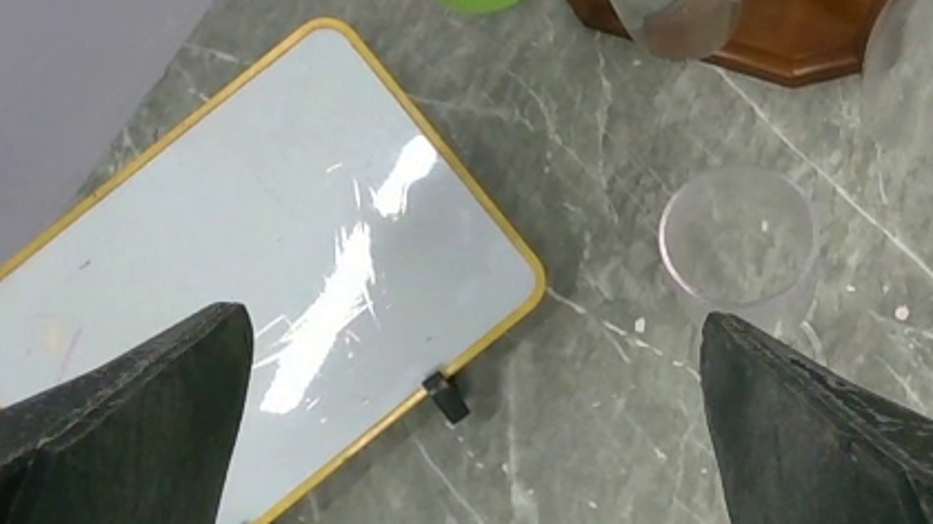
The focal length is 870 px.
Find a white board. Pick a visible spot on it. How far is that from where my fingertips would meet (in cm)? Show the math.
Where the fingertips would meet: pixel (489, 331), depth ≈ 14.9 cm
White board: pixel (309, 203), depth ≈ 50.3 cm
Ahead = object depth - fingertip depth = 50.3 - 14.9 = 35.4 cm
Right of the fingertips ≈ -10.1 cm
Down from the fingertips ≈ -2.9 cm
Total distance = sqrt(ahead^2 + right^2 + down^2) = sqrt(35.4^2 + (-10.1)^2 + (-2.9)^2) = 36.9 cm
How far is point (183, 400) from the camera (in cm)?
11.9
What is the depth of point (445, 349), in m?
0.511
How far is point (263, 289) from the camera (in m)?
0.503
